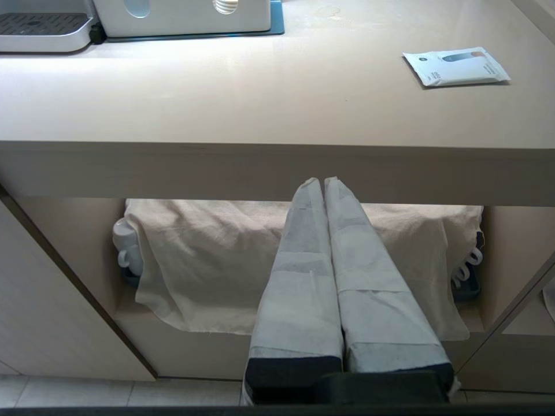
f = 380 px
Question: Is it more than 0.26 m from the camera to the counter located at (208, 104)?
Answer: yes

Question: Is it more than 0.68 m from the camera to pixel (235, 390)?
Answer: yes

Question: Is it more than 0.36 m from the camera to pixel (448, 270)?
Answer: yes

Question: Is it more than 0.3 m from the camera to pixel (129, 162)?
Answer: yes

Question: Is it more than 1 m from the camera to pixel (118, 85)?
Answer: no

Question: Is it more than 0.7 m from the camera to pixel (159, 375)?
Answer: yes

